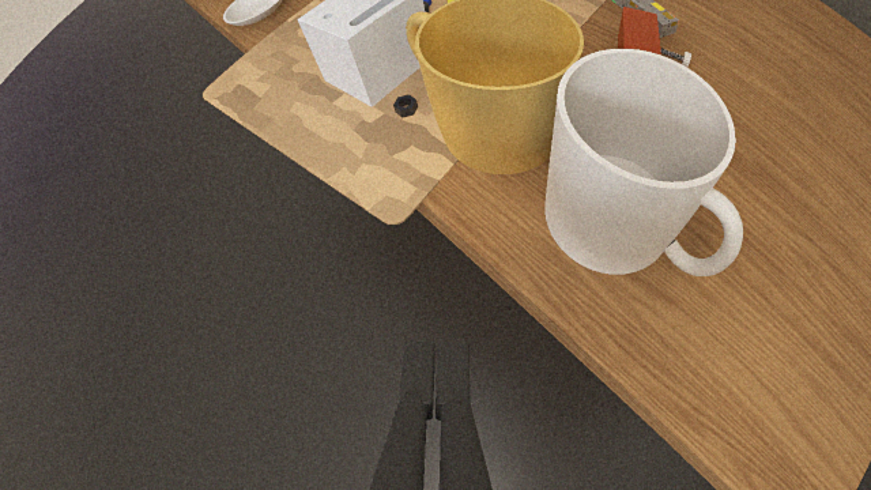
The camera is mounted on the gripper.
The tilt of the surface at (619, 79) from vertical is 0°.
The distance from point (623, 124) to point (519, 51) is 3.9 inches.
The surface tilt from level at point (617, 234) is 89°.
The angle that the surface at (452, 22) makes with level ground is 89°.
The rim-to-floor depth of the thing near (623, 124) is 3.6 inches.
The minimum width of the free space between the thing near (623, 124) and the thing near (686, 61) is 5.2 inches.
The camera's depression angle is 63°.
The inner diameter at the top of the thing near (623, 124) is 3.3 inches.
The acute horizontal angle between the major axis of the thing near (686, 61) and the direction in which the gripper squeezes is 26°.
